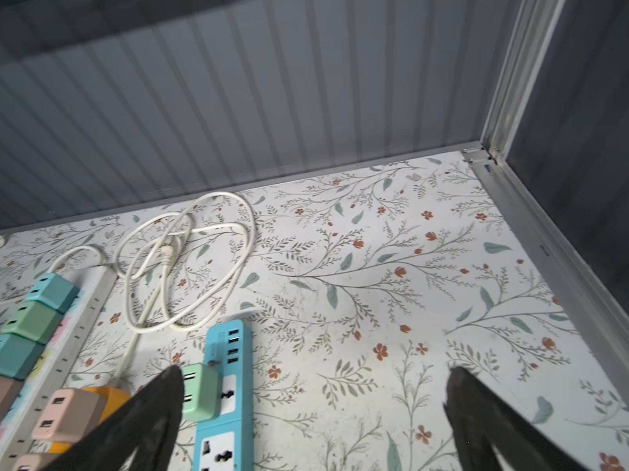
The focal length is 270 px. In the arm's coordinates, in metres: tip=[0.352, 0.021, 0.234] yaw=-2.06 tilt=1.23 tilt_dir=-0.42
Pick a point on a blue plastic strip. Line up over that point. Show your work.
Blue plastic strip: pixel (218, 343)
Spot straight below the gripper: (358, 458)
Offset right in the image ≈ -0.160 m
Offset up in the image ≈ 0.102 m
Image right, in the arm's axes = (cos(yaw), sin(yaw)) = (cos(-2.06), sin(-2.06)) = (-0.470, -0.883)
Image up, in the arm's axes = (-sin(yaw), cos(yaw)) = (0.883, -0.470)
Move = offset right × image right + offset up × image up = -0.160 × (-0.470, -0.883) + 0.102 × (0.883, -0.470) = (0.165, 0.093) m
New position = tip + move = (0.352, 0.021) + (0.165, 0.093) = (0.517, 0.114) m
Length of the move = √(0.165² + 0.093²) = 0.189 m
Lined up before the move (within 0.02 m)? 0.189 ≥ 0.02, so no
